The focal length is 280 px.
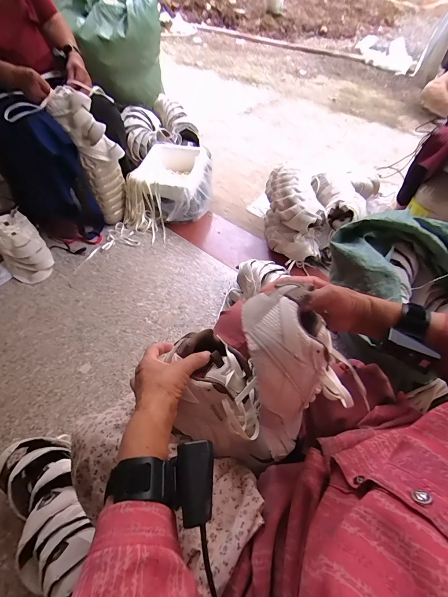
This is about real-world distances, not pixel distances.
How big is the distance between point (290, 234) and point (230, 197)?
0.579 metres

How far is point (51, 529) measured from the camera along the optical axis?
52.2 cm

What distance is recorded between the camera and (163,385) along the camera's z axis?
305 mm

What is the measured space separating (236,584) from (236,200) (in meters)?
1.520

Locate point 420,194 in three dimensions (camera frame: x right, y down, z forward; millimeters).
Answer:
(870, -445, 1233)

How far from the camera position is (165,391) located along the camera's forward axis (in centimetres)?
30.0

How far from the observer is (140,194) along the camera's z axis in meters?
1.297

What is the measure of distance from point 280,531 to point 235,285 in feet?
2.786

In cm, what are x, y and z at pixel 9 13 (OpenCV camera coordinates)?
(-70.2, -92.8, 108.6)

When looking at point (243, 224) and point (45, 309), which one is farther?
point (243, 224)

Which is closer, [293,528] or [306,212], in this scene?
[293,528]

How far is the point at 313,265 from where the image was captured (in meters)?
1.173

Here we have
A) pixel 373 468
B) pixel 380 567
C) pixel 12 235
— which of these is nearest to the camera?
pixel 380 567

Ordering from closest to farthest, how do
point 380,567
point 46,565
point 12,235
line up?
1. point 380,567
2. point 46,565
3. point 12,235

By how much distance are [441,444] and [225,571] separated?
0.244 m

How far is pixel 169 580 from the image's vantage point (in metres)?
0.197

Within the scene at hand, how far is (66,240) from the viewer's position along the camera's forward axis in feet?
4.189

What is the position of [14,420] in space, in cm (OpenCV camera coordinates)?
(-59.2, 35.2, 80.2)

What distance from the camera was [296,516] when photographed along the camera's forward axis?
26.2 centimetres

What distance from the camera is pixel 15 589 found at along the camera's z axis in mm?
566

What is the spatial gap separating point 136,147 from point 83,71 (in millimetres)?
483

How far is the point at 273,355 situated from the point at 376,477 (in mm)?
137
